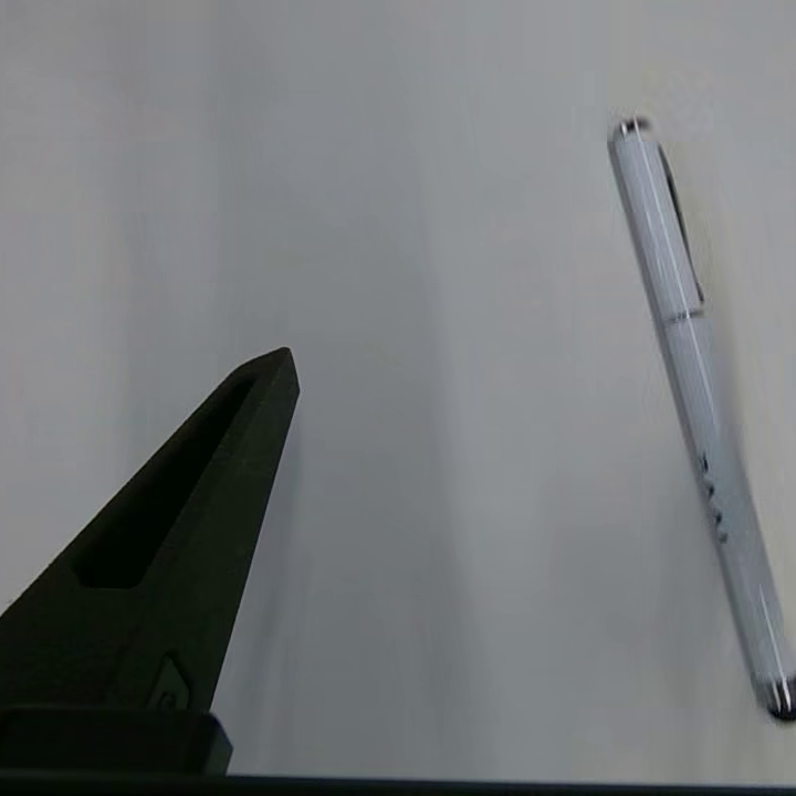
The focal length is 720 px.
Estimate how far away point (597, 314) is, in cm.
18.9
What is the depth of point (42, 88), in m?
0.182
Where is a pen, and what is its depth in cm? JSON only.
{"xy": [646, 178], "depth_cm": 19.4}
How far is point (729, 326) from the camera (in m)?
0.191
